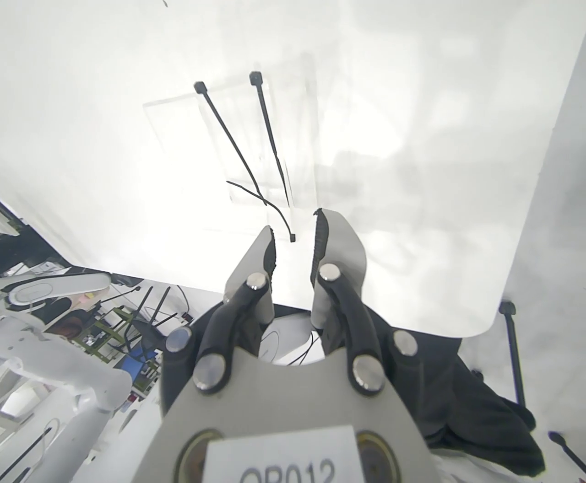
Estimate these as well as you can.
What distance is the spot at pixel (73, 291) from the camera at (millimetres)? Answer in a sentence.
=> The camera is 1476 millimetres from the spot at pixel (73, 291).
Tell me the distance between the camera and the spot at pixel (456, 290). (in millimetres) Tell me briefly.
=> Roughly 160 millimetres.
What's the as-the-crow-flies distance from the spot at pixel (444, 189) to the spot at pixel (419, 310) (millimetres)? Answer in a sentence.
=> I get 117 millimetres.
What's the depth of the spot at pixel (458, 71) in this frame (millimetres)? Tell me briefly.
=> 94 millimetres or so.
